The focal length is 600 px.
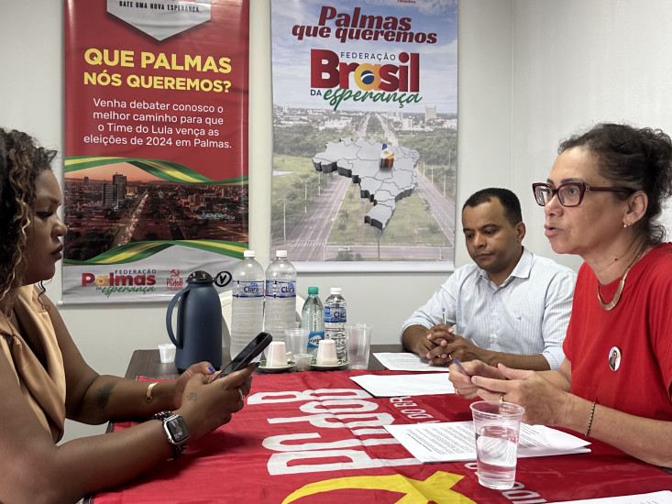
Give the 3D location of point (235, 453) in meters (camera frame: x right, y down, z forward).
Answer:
(-0.20, 0.40, 1.18)

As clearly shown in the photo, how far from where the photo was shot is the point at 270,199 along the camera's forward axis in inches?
130

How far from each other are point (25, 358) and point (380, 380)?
984 mm

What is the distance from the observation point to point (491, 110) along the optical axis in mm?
3560

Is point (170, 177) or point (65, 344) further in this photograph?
point (170, 177)

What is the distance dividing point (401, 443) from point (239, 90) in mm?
2450

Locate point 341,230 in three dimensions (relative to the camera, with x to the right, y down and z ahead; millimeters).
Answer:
(31, -122, 3390)

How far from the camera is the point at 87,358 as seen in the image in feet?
10.2

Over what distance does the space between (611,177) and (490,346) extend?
1256mm

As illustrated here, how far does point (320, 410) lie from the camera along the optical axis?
1469 millimetres

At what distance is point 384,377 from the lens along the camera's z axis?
1828 mm

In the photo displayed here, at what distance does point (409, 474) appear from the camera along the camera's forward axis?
42.4 inches

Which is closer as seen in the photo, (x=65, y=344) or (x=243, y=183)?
(x=65, y=344)

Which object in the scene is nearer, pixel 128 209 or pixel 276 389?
pixel 276 389

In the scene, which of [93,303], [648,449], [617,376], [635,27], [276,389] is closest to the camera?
[648,449]

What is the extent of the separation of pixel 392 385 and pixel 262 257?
5.61 ft

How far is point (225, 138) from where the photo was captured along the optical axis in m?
3.22

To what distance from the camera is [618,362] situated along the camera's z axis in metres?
1.38

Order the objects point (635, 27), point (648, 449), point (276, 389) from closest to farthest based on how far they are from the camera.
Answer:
1. point (648, 449)
2. point (276, 389)
3. point (635, 27)

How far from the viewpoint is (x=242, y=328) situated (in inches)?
87.4

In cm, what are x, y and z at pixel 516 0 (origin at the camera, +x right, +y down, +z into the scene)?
(105, -146, 350)

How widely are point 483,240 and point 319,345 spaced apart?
39.0 inches

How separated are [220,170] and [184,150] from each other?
0.70ft
